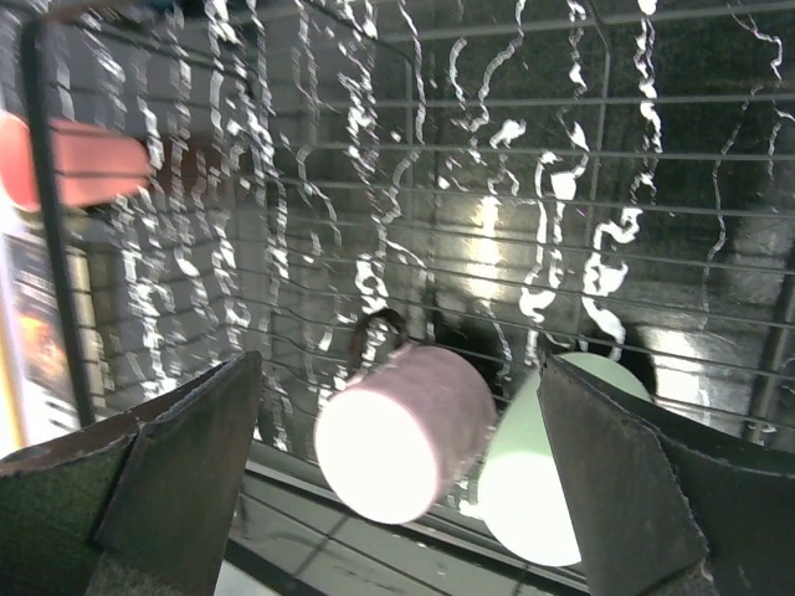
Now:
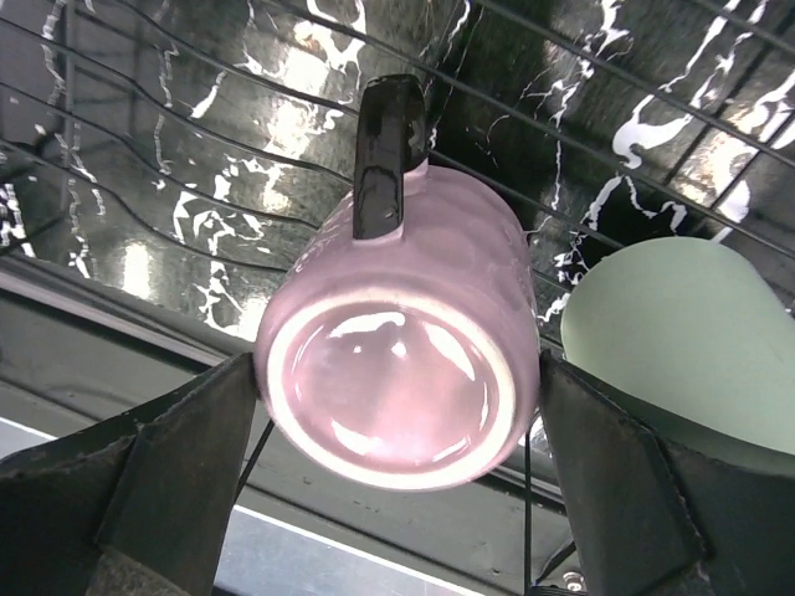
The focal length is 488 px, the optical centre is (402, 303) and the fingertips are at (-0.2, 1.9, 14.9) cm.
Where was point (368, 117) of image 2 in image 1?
[361, 328]
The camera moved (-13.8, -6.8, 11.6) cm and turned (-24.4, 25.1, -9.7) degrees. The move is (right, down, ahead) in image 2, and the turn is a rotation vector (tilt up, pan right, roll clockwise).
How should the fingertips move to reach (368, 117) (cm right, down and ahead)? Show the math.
Match in image 1: (361, 328)
Lens distortion: small
Without the rotation = (361, 328) rotated by (24.4, -25.1, 9.7) degrees = (120, 63)
Disparity in x = 120 - 368 = -248 px
Pixels from centre = 120 - 402 = -282 px
Depth = (focal length * move right - pixels from centre * move ahead) / disparity = (488 * (-13.8) - (-282) * 11.6) / (-248) = (-6734.4 - (-3271.2)) / (-248) = -3463.2 / (-248) = 14.0 cm
Right of the camera = (x - centre x) * depth / focal length = (368 - 402) * 14.0 / 488 = -1.0 cm
Down from the camera = (y - centre y) * depth / focal length = (117 - 303) * 14.0 / 488 = -5.3 cm
From the fingertips = (right, down, depth) - fingertips = (-1.0, -5.3, 14.0) - (-0.2, 1.9, 14.9) = (-0.8, -7.2, -0.9) cm
Between the fingers? no
